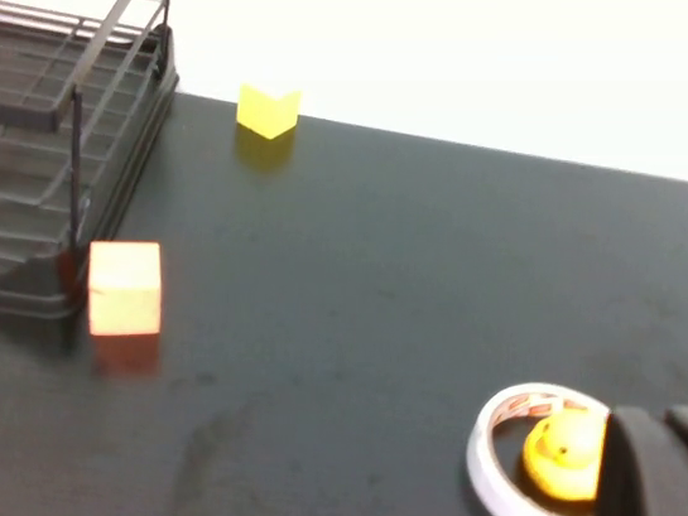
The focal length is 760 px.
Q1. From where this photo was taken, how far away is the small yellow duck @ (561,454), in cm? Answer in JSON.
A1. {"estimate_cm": 37.8}

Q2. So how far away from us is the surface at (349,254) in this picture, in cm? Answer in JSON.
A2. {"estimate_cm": 51.3}

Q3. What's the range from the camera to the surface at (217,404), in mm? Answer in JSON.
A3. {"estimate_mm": 402}

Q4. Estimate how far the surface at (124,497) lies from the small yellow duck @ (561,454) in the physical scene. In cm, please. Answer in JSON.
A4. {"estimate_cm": 20.9}

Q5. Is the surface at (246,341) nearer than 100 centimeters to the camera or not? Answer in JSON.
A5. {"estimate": true}

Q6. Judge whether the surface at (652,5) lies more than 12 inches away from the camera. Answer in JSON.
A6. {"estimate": true}

